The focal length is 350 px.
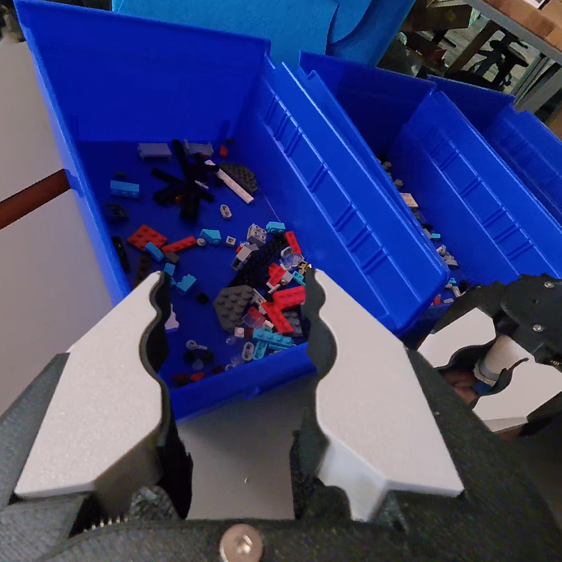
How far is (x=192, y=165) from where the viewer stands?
0.351 m

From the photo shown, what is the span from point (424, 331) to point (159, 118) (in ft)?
1.105

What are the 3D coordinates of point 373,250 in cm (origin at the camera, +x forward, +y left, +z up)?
(29.6, -7.1, 2.2)

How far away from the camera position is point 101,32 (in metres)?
0.272

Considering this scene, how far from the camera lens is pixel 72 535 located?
0.048 m

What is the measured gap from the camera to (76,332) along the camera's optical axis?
224 millimetres

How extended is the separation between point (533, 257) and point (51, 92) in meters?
0.454

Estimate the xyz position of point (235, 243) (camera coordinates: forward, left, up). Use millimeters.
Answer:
(330, 45, 34)

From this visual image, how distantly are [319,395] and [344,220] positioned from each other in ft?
0.816

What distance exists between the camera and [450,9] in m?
2.492

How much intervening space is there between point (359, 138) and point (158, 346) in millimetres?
283

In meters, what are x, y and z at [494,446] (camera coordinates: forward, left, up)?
(0.071, -0.041, -0.033)

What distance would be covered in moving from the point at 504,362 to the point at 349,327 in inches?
8.87

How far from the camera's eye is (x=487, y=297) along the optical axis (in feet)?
0.914

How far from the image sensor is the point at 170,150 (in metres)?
0.351

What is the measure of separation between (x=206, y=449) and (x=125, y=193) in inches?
8.79

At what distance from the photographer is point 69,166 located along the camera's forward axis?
219 mm

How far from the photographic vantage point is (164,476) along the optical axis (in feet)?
0.644
